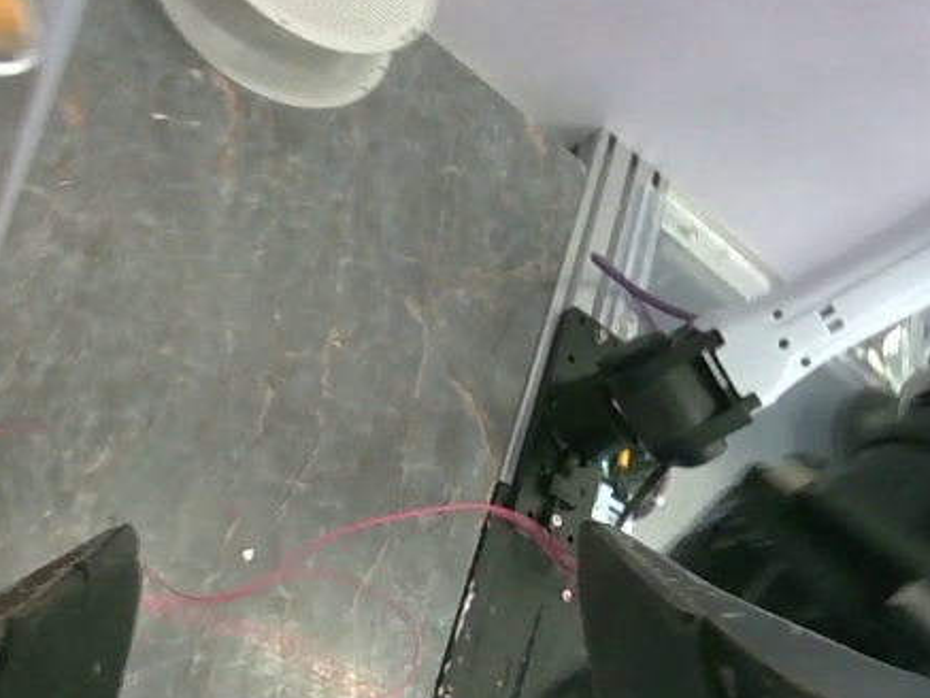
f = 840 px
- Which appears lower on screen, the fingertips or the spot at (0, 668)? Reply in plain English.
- The spot at (0, 668) is lower in the shot.
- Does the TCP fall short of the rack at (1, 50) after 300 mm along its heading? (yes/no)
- No
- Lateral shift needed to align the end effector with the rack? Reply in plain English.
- It comes to 98 mm to the left.
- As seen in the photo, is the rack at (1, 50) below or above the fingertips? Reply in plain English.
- The rack at (1, 50) appears above the fingertips in the photo.
